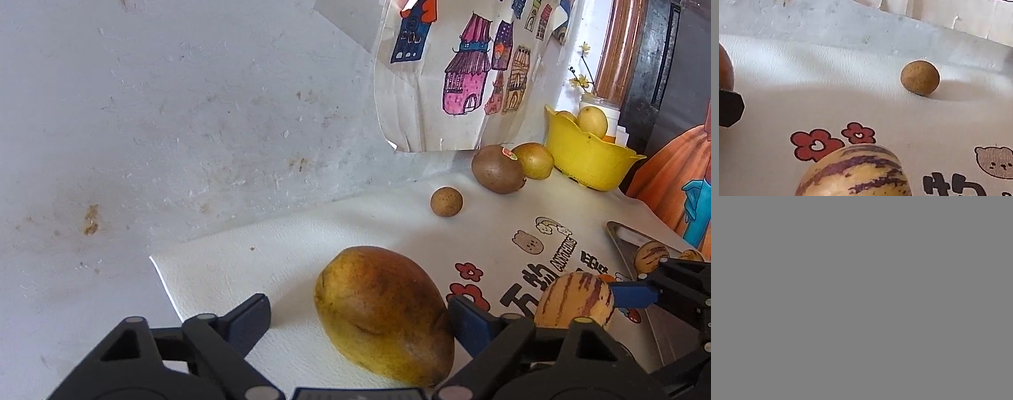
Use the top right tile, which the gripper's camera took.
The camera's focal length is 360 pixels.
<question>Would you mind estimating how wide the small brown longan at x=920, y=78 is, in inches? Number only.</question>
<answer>1.2</answer>
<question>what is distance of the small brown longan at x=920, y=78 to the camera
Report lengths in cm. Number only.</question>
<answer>26.7</answer>
